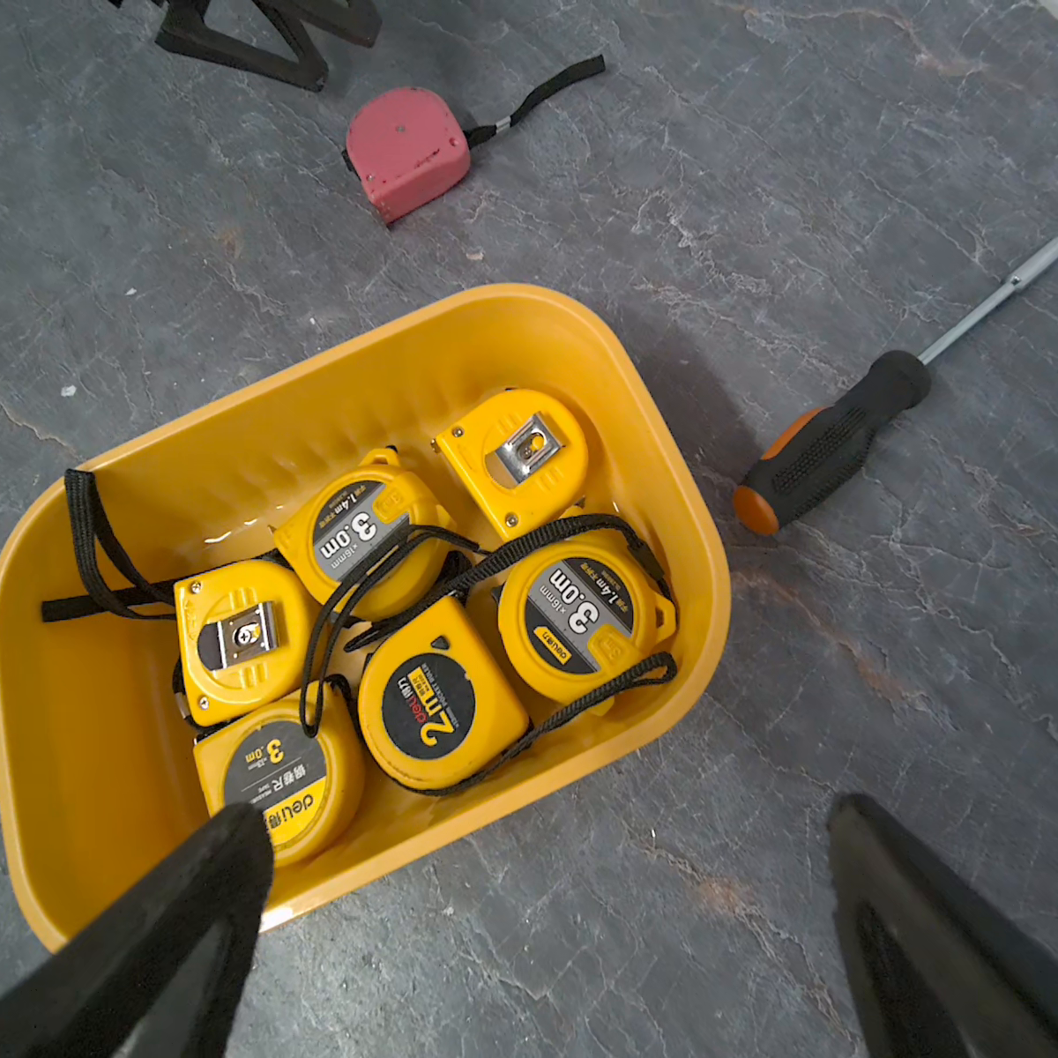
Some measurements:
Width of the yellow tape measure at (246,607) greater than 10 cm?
no
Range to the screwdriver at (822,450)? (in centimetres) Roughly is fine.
23 cm or so.
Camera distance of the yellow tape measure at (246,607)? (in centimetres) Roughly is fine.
The depth is 24 cm.
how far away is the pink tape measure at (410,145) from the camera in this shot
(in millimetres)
About 306 mm from the camera.
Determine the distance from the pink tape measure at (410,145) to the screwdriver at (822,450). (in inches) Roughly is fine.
The distance is about 10 in.
